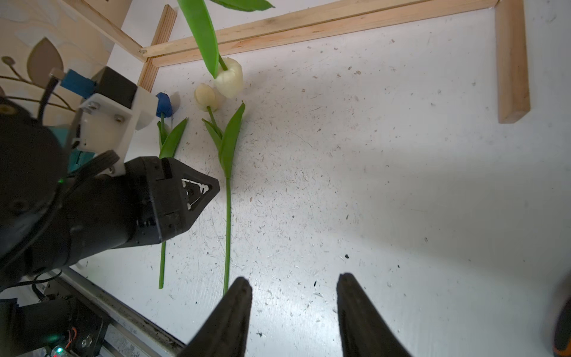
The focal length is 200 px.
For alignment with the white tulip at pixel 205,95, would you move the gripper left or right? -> Left
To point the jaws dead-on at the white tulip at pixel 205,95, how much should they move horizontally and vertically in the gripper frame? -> 0.145 meters left, then 0.049 meters up
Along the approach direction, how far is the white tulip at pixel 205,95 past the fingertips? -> 0.290 meters
